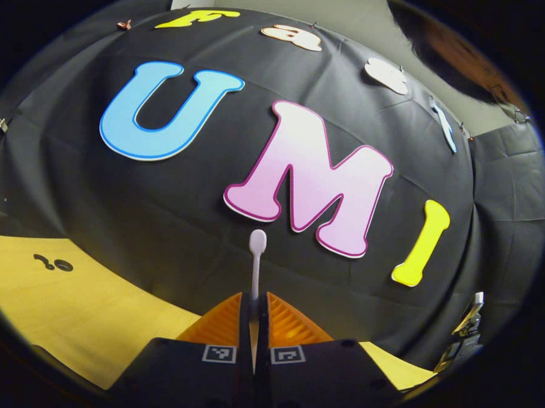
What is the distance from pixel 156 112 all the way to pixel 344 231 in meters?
0.498

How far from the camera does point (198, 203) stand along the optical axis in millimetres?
351

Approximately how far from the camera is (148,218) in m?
0.340

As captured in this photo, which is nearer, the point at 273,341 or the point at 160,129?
the point at 273,341

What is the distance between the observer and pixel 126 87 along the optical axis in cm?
30.1

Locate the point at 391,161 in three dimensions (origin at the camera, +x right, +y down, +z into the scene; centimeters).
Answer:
(31.8, -12.8, 43.9)

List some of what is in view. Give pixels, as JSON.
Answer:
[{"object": "toothbrush", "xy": [256, 261]}]

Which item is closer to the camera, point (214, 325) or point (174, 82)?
point (214, 325)

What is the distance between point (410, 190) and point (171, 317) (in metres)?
0.703

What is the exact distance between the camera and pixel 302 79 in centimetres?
40.4

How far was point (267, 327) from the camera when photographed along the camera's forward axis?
0.088 meters

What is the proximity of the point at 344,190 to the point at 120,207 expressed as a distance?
484 mm

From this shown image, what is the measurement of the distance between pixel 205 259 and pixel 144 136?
1.048 ft

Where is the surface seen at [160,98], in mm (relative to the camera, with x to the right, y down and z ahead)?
(-243, -275, 325)

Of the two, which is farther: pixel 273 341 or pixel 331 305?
pixel 331 305

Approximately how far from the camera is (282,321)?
94mm

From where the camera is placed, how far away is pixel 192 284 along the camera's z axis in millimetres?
366

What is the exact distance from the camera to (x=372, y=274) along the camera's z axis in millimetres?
414
